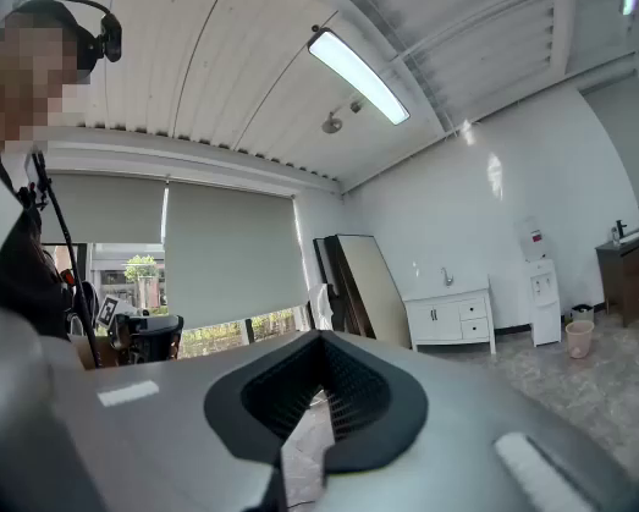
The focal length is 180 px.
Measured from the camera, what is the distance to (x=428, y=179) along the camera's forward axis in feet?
7.707

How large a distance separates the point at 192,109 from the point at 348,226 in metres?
2.918

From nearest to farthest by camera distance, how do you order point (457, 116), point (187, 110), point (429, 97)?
1. point (187, 110)
2. point (429, 97)
3. point (457, 116)

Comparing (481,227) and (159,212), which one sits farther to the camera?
(481,227)

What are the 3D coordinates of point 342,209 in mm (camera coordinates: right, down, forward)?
(441, -885, 3427)

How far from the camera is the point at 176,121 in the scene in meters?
1.355

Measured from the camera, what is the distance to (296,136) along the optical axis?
2017mm

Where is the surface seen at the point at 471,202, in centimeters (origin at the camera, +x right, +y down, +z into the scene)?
(200.3, -68.3, 194.8)

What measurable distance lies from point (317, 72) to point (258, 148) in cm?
120.3

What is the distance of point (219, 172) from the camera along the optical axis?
198.5 cm

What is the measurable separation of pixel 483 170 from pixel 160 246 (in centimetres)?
398.4

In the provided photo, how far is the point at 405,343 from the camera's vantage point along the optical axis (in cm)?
236.5

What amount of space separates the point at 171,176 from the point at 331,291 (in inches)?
92.40

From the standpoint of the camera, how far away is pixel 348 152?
8.182 ft

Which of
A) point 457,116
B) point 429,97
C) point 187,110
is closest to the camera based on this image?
point 187,110

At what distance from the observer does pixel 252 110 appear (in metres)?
1.517

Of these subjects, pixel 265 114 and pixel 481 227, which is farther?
pixel 481 227

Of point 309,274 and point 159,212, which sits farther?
point 309,274

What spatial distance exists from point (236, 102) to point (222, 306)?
7.054 feet

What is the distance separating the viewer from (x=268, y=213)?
259.8cm

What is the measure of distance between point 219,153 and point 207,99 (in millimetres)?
720

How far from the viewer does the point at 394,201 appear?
2.799 m

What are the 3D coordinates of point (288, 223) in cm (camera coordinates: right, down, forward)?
(-47.6, -50.8, 281.3)
